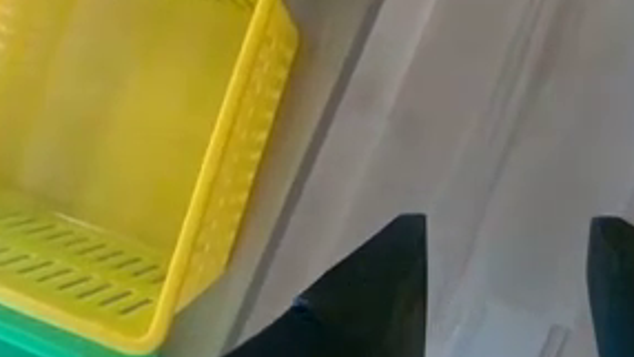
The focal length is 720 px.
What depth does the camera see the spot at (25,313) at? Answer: 244 millimetres
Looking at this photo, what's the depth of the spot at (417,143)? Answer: 392 millimetres
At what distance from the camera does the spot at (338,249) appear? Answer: 405 millimetres
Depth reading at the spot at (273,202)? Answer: 257 millimetres
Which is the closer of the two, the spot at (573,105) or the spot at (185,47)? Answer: The spot at (185,47)
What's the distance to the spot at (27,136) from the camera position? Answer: 300 millimetres
